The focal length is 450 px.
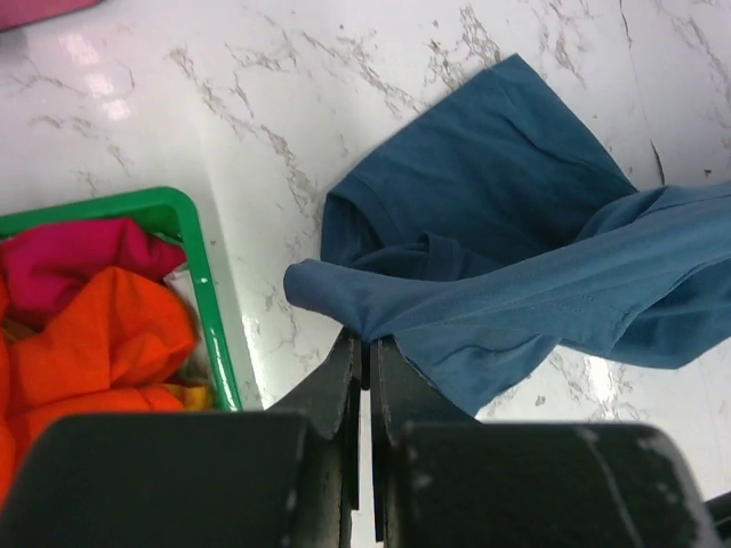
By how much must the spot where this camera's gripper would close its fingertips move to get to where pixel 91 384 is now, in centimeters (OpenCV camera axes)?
(-14.1, 3.7, 7.7)

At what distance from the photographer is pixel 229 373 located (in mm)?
275

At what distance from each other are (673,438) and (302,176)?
0.408 meters

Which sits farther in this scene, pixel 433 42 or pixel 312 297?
pixel 433 42

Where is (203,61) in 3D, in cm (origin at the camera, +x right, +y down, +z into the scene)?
(-12.7, -16.2, 33.5)

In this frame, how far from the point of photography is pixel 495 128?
1.204 ft

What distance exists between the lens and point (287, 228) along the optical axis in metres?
0.344

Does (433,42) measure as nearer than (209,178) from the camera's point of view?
No

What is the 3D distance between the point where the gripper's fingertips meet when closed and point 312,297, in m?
0.023

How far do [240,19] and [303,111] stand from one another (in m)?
0.084

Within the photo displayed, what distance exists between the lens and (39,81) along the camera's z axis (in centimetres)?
31.2

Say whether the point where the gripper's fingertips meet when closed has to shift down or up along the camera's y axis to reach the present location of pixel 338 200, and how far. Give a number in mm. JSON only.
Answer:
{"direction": "up", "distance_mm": 77}

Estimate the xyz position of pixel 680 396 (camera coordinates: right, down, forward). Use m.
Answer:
(0.286, 0.112, 0.411)

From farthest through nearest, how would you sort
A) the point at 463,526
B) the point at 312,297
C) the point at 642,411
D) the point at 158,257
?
the point at 642,411
the point at 158,257
the point at 312,297
the point at 463,526

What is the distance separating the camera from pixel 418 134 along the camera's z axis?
362mm

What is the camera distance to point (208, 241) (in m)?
0.333

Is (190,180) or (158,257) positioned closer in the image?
(158,257)

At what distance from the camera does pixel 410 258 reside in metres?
0.337

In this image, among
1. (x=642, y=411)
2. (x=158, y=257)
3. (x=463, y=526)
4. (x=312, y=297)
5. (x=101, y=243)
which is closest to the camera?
(x=463, y=526)

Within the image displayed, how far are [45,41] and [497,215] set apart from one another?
0.358 meters

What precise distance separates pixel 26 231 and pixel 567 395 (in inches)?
16.14

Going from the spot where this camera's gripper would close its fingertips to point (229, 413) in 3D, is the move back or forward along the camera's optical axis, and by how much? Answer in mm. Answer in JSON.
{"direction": "back", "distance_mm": 115}

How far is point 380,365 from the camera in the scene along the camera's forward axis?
0.341 ft

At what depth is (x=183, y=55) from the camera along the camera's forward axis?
0.332 m

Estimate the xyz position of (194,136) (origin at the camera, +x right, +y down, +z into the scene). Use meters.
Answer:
(-0.133, -0.104, 0.333)

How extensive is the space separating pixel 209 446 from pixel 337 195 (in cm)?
32.0

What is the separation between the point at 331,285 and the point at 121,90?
27.5 centimetres
